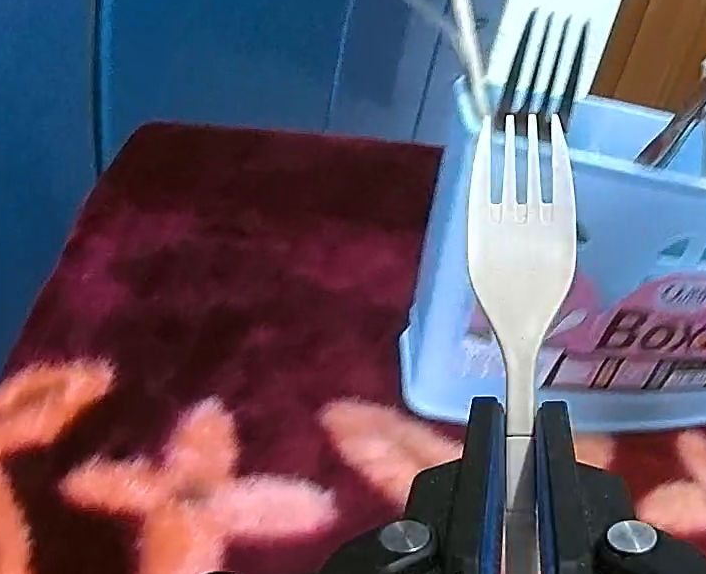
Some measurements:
Question: Say the depth of the dark red flowered cloth at [230, 316]. In centimeters, please. Tell me briefly. Write 'NOT_FOUND' for anything that's not in the picture.
Answer: Close to 31.4 centimeters.

Question: Does point [445, 52] appear closer to the camera than the light blue utensil box at [690, 296] in this picture? Write 'NOT_FOUND' for anything that's not in the picture.
Answer: nope

Question: Locate a silver fork with one point. Write 'NOT_FOUND' for anything that's not in the picture.
Answer: [522, 236]

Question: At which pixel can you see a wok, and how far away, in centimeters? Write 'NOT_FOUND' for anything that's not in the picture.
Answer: NOT_FOUND

